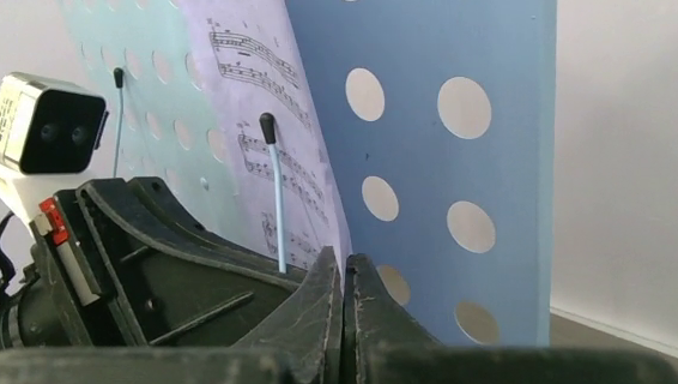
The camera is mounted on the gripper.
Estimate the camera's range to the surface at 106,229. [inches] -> roughly 9.0 inches
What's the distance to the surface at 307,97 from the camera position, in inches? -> roughly 8.0 inches
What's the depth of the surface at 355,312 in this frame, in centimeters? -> roughly 9.3 centimeters
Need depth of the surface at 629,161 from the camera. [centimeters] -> roughly 64.5 centimeters
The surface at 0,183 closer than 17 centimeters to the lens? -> nope
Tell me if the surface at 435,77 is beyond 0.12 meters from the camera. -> yep
